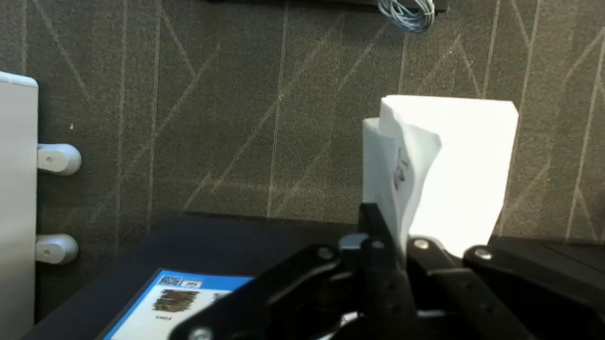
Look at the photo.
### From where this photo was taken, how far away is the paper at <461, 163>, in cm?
12.6 cm

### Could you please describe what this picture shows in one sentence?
A black gripper is at a folded white paper-like item, above a dark surface with a printed card on it and a dark patterned carpet beyond.

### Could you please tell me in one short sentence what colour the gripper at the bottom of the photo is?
The gripper is black.

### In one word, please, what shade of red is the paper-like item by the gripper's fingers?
White.

